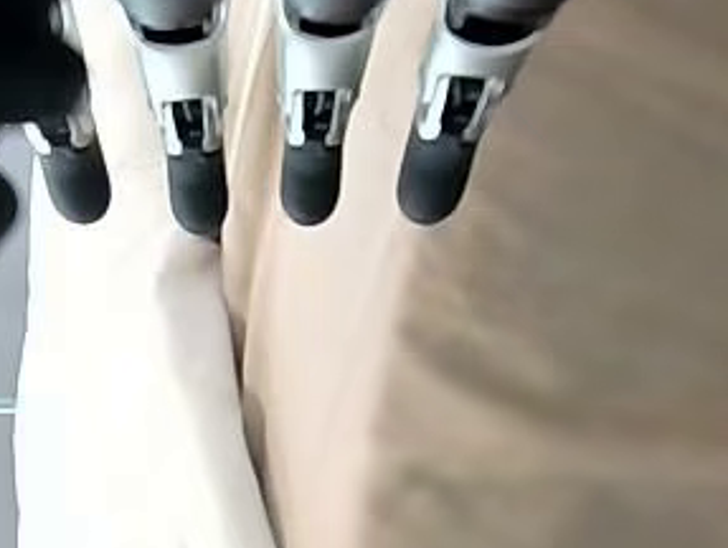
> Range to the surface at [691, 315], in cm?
I'd estimate 39.5 cm.
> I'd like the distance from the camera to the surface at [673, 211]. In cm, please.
37.7 cm from the camera.
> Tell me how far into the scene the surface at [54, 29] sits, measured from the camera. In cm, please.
About 6.1 cm.
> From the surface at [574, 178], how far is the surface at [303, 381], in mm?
I get 151 mm.
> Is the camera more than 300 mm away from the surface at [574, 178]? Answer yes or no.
yes
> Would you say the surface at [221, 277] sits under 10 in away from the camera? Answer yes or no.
no
